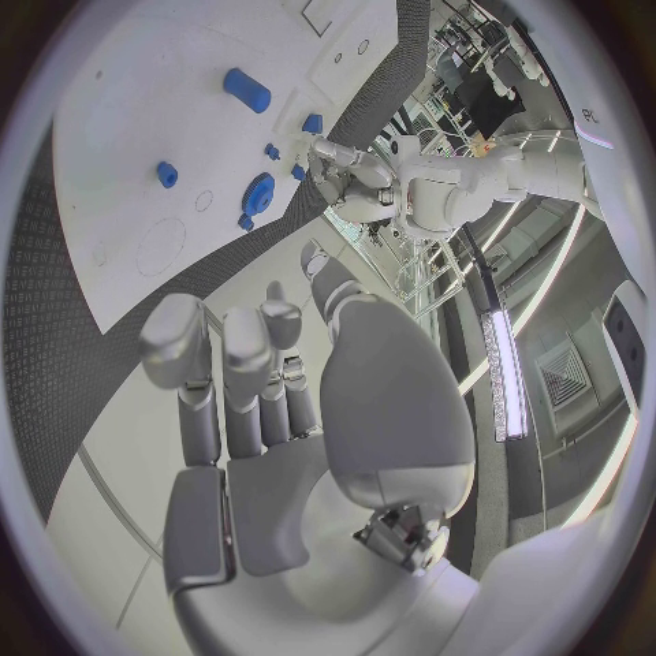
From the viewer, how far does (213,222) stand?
8.27 inches

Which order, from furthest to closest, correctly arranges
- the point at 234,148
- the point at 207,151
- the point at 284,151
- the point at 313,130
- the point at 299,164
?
1. the point at 299,164
2. the point at 284,151
3. the point at 313,130
4. the point at 234,148
5. the point at 207,151

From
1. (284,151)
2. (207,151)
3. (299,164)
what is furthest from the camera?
(299,164)

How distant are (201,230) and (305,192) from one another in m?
0.317

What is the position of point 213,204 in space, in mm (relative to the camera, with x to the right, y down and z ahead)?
(-133, -123, 186)

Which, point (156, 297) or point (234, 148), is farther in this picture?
point (156, 297)

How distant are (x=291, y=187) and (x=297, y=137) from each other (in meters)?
0.134

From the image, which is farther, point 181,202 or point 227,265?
point 227,265

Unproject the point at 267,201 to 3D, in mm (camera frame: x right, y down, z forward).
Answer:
(-86, -161, 259)

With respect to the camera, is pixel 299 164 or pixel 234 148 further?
pixel 299 164

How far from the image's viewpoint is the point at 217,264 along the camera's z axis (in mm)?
307

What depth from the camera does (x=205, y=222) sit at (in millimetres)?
194

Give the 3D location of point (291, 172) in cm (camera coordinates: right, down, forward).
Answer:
(-5.4, -22.8, 29.0)

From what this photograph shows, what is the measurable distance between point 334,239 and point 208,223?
4.108 ft

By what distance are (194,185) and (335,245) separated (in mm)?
1294

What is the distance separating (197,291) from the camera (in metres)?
0.296

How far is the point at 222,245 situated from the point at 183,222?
112mm

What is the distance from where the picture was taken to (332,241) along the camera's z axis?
134.3 centimetres

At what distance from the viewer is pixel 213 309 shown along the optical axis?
3.150ft

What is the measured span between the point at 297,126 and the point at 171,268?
226 millimetres

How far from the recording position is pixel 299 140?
0.732 ft

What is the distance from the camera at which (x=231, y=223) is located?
9.89 inches

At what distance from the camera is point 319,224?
1301 mm
